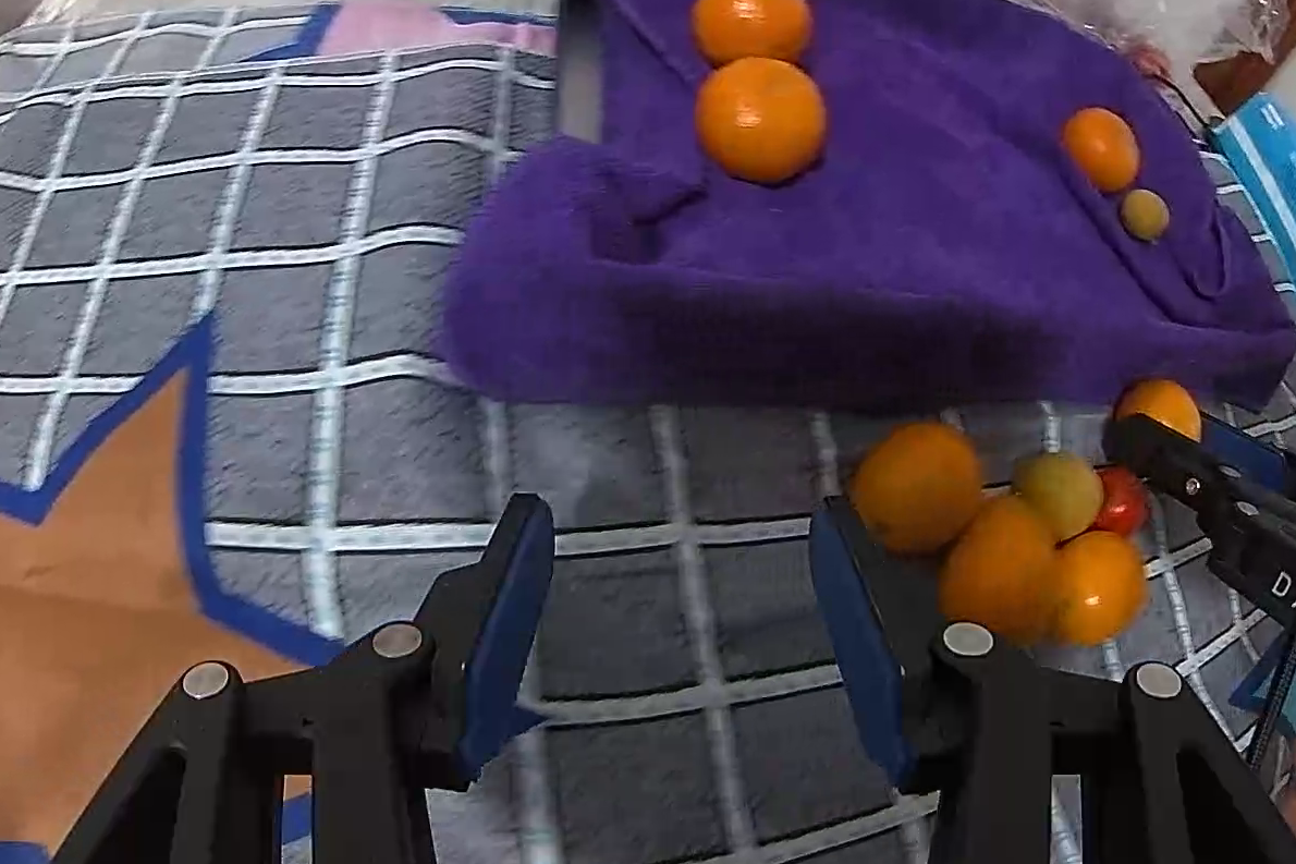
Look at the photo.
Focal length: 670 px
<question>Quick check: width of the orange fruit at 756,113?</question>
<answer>40 mm</answer>
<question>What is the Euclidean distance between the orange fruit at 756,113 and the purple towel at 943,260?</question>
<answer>81 mm</answer>
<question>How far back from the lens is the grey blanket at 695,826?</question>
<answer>111 mm</answer>
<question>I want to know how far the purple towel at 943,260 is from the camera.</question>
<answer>213 mm</answer>
